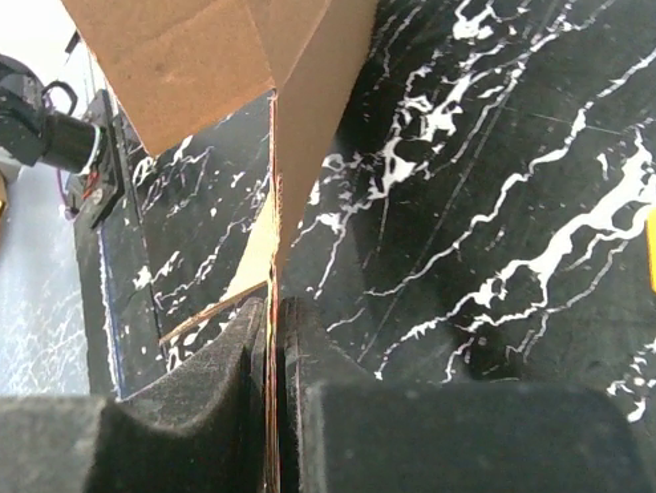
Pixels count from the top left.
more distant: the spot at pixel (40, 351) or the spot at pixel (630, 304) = the spot at pixel (40, 351)
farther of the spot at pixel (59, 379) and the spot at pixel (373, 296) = the spot at pixel (59, 379)
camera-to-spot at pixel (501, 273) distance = 23.6 cm
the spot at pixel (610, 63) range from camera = 22.5 cm
